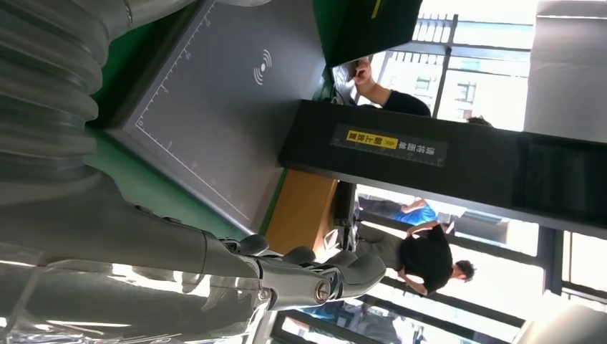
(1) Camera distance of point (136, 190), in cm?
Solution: 32.9
